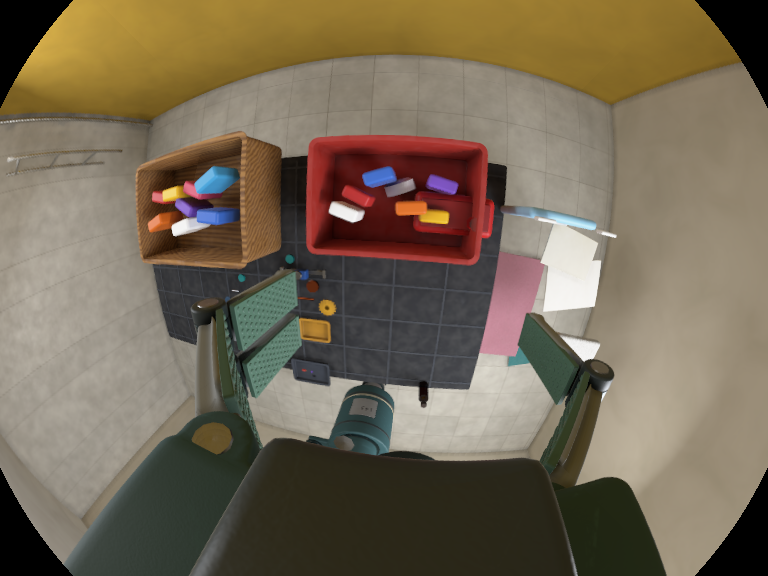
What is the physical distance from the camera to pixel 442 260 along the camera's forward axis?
0.72 metres

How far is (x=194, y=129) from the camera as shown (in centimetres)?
150.1

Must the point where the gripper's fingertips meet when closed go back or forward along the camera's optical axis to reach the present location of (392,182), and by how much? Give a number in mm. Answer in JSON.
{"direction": "forward", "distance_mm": 637}

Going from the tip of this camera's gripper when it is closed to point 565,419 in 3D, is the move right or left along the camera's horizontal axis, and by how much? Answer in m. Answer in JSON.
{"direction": "right", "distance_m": 0.050}

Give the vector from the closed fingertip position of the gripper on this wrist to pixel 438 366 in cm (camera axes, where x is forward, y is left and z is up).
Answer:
(91.2, -22.5, -32.7)

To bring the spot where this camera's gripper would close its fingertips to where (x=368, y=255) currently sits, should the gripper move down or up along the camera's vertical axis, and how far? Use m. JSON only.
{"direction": "up", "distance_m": 0.117}

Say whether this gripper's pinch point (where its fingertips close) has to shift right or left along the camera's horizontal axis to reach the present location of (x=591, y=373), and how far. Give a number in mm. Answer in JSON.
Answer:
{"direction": "right", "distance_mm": 81}

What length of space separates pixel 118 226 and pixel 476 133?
321.7 centimetres

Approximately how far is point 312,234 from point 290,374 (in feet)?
5.92

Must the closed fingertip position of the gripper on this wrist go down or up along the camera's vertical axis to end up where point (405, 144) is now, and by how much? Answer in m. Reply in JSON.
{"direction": "up", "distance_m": 0.439}

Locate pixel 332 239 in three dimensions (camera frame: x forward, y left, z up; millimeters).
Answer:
(923, 191, 180)

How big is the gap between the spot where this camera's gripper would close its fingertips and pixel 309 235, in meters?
0.64

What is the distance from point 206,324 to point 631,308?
2.04 m

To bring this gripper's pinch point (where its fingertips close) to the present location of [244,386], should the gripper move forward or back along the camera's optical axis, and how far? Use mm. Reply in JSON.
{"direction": "back", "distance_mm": 48}

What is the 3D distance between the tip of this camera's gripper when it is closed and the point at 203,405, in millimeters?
138

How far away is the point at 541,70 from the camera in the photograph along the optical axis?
1037 millimetres

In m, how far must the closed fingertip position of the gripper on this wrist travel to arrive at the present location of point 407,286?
0.81

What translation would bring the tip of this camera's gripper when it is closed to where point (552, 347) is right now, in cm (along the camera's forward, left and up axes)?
(-5.3, -7.8, -1.1)

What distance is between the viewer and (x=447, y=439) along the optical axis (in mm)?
2194

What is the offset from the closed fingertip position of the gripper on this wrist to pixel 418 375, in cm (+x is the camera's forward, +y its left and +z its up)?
(93.9, -13.9, -37.6)
